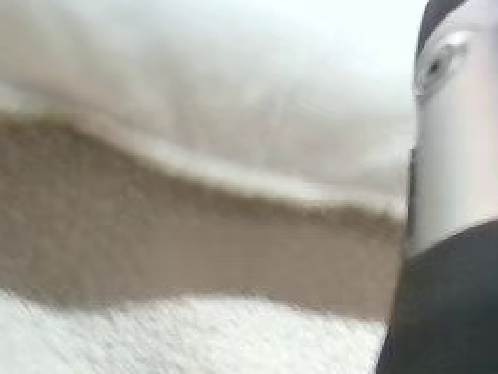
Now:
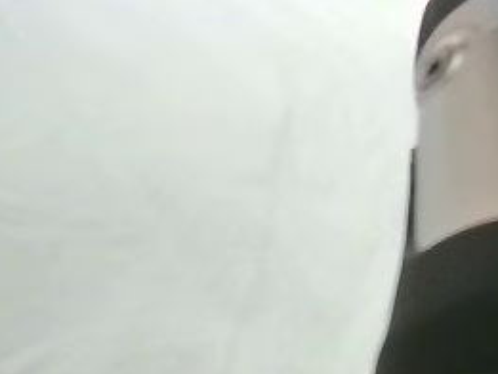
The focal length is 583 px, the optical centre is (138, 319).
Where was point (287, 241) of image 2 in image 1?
out of view
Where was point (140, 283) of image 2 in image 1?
out of view
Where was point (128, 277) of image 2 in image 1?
out of view
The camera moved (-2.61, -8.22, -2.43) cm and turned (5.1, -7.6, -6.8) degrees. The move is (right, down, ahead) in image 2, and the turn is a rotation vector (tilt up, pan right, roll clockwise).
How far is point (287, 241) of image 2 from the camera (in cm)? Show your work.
In image 1: out of view, so can't triangulate
Depth by eye ≈ 22.7 cm
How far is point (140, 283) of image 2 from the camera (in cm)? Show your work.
In image 1: out of view, so can't triangulate
Depth by eye ≈ 20.9 cm
